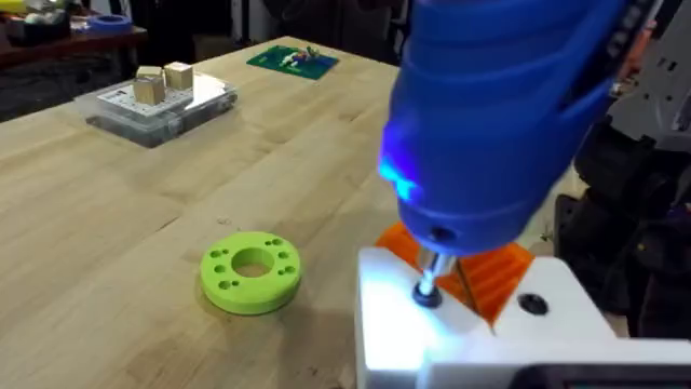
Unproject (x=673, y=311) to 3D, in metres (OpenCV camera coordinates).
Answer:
(0.297, 0.101, 0.353)

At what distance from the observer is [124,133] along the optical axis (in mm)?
519

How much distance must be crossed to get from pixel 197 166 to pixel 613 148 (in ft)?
1.47

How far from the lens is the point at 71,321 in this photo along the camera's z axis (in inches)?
11.69

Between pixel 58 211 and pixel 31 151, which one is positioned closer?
pixel 58 211

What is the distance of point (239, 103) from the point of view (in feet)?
2.14

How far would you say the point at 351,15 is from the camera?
1.73 meters

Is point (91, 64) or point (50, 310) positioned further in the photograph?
point (91, 64)

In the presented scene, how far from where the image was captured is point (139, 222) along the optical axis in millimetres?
394

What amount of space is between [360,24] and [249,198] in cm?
155.1

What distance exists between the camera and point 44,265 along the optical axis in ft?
1.10

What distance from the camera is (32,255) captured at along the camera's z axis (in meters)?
0.34

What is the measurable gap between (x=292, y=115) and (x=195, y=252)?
337mm

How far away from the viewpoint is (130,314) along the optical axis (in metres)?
0.31

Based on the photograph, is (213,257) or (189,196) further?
(189,196)

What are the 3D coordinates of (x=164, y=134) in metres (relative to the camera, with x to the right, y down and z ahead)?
(-0.233, -0.084, 0.515)

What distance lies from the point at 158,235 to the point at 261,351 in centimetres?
16.5
